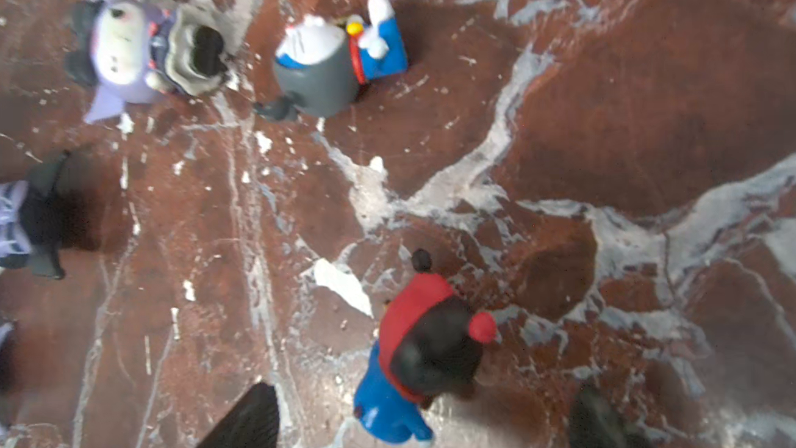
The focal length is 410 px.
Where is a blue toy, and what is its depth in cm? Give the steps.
Pixel: (385, 412)
Opposite edges: (359, 420), (400, 394)
Apparent size = sqrt((400 - 359)**2 + (420 - 394)**2) = 49 px
Real size ~ 1.4 cm
Depth = focal length * real size / apparent size = 410 * 1.4 / 49 = 11.7 cm
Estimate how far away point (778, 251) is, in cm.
10.3
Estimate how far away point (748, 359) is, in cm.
10.4
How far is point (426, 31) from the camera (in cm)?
14.2
